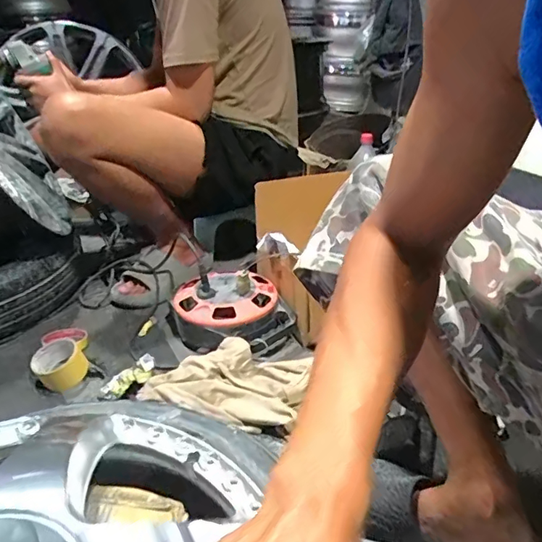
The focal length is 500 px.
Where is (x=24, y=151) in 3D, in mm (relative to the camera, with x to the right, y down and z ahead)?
(-603, -292, 1219)

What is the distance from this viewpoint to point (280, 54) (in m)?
1.060

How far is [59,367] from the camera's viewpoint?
2.928 ft

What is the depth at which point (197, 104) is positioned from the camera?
1021 millimetres

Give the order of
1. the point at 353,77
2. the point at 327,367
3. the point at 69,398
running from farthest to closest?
1. the point at 353,77
2. the point at 69,398
3. the point at 327,367

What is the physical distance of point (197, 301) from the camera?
0.964 meters

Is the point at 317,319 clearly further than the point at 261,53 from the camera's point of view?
No

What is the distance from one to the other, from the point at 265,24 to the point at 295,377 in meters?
0.715

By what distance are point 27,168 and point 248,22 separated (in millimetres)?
610

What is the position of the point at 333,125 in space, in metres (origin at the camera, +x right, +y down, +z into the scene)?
(0.207, -0.479, 1.638)

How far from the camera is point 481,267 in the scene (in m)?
0.463

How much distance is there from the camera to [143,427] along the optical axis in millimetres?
504

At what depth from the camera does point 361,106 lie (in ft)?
9.032

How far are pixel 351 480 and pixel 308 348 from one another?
26.69 inches

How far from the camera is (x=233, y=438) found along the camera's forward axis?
54.0 cm

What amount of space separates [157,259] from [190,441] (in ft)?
2.424

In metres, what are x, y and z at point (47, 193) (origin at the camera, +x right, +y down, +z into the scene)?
(-0.524, -0.183, 1.165)

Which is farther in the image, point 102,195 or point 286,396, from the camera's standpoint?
point 102,195

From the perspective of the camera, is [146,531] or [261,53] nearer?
[146,531]

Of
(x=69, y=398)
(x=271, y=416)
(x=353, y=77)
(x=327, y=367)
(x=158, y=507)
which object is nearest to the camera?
(x=327, y=367)

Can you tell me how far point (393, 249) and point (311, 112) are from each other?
1596mm

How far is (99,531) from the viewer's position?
36.3cm

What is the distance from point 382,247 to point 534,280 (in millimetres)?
134
